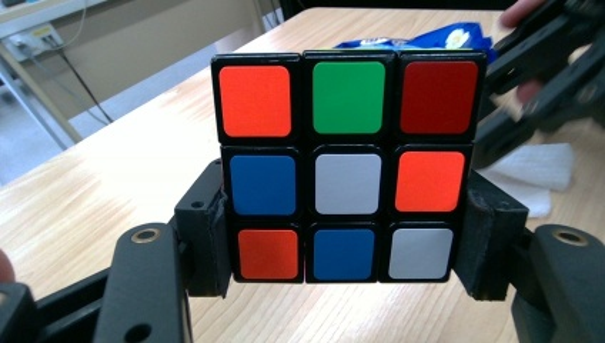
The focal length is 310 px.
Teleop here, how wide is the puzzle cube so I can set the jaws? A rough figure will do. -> roughly 0.06 m
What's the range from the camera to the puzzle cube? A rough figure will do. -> roughly 0.08 m
